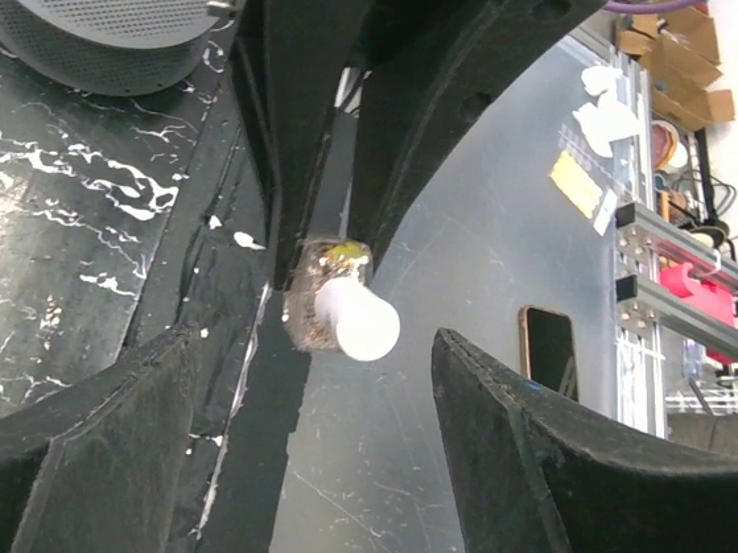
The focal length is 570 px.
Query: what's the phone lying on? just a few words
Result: the grey tabletop
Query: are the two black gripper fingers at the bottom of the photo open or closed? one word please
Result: open
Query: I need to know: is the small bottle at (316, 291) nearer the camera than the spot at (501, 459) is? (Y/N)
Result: N
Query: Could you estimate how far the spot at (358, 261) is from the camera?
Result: Estimated at 17.1 centimeters.
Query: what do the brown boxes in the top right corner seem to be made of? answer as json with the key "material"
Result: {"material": "cardboard"}
